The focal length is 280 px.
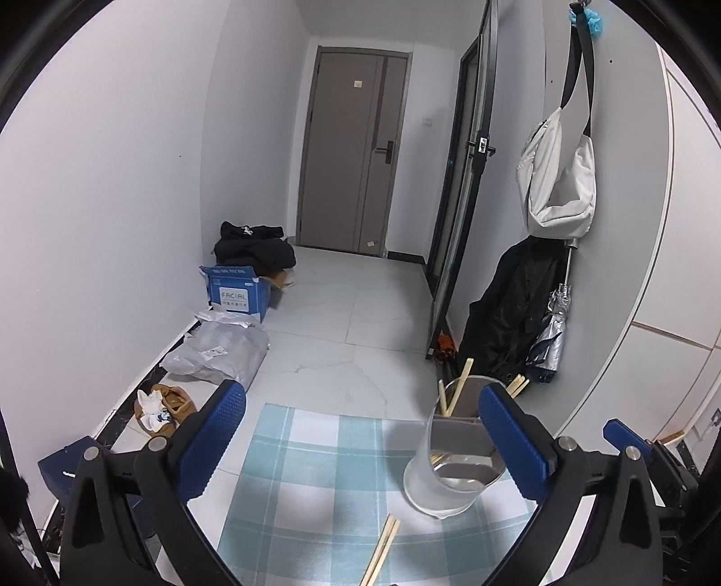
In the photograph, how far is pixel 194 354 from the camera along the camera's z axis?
2.836 feet

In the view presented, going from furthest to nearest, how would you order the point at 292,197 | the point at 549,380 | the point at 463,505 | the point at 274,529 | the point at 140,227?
1. the point at 292,197
2. the point at 140,227
3. the point at 549,380
4. the point at 463,505
5. the point at 274,529

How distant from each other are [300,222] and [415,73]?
5.912 ft

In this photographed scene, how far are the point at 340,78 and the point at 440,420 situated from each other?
2669 millimetres

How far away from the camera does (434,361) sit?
4.227ft

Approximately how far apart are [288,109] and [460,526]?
2.53 metres

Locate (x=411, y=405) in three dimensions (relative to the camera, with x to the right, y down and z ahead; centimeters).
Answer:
(20.5, 38.2, 103.4)

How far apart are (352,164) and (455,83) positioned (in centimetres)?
124.6

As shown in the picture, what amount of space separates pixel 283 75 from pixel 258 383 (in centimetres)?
206.4

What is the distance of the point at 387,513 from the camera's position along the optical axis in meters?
0.30

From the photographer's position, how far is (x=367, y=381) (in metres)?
1.13

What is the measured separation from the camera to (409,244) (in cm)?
252.4

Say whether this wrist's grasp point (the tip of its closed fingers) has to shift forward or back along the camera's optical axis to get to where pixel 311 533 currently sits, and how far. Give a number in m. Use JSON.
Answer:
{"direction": "forward", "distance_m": 0.126}

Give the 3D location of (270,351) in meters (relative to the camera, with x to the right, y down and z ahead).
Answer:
(-0.403, 0.199, 1.204)

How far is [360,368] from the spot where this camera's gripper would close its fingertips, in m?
1.09

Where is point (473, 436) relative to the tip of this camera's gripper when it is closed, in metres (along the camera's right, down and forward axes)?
(0.136, 0.117, 0.155)

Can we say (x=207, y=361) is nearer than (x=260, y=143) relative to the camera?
Yes

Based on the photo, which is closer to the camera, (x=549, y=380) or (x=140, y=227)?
(x=549, y=380)

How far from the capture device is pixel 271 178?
1.86 m

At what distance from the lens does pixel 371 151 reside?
7.084 ft

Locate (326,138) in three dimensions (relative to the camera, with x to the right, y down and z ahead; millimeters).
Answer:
(-292, -1502, 2134)

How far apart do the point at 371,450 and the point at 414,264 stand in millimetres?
2265

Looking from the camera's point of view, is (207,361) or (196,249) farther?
(196,249)

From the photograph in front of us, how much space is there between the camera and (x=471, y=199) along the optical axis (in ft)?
3.02

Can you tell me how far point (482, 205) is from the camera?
1.09 metres

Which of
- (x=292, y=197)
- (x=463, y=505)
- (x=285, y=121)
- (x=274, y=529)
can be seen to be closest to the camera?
(x=274, y=529)

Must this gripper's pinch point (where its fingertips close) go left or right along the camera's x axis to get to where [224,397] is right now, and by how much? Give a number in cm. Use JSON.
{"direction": "left", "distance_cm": 4.8}
